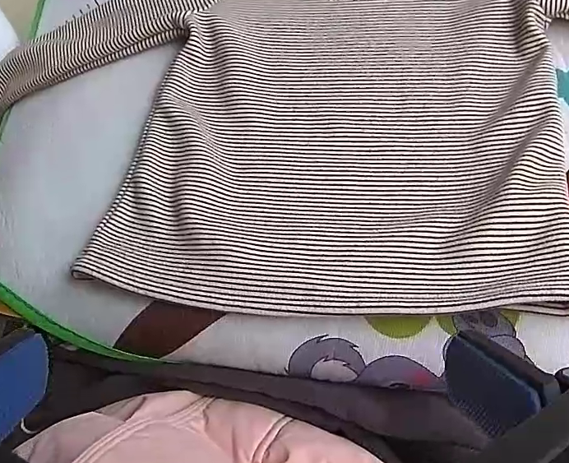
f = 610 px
Does the spot at (41,204) sit beyond the 1.2 m mark from the camera? Write 1 for yes and 0 for no.
0
Which of the spot at (351,261) and the spot at (78,30) is the camera farther from?
The spot at (78,30)
Determine whether the pale pink garment at (214,454) is positioned at a distance of less than 0.5 m from the camera. Write 1 for yes and 0 for no.
1
How far back from the lens is the spot at (270,319)? A rough figure will do.
0.38 m
Tell me the distance between the camera and the spot at (169,125). A rough figure will do.
0.50 m
Tell me which of the spot at (153,422) and the spot at (199,35) sits nearer to the lens.
The spot at (153,422)
Measure the straight-line distance from the spot at (199,35) to the pale pink garment at (214,454). A rough figure will do.
0.36 m
